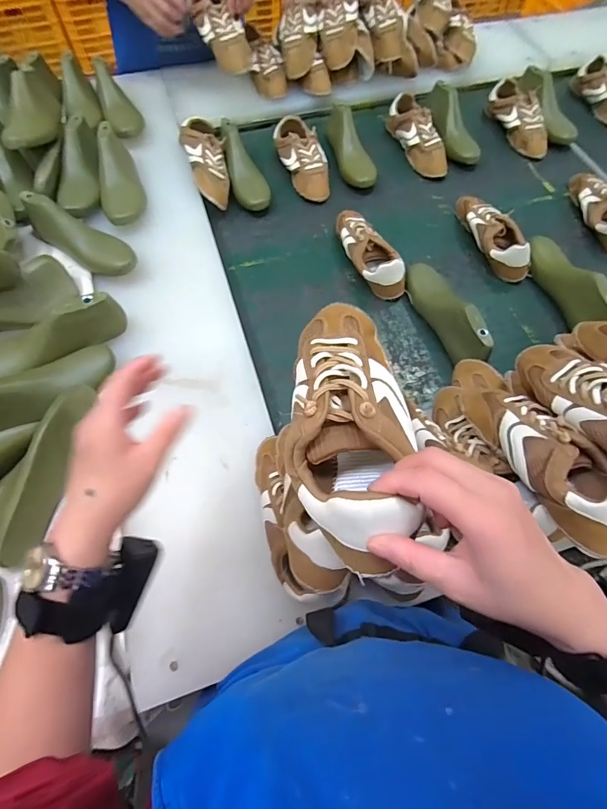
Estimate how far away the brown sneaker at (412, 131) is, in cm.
92.9
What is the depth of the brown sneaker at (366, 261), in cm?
77.5
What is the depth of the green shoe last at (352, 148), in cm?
90.6
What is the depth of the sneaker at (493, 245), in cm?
80.5
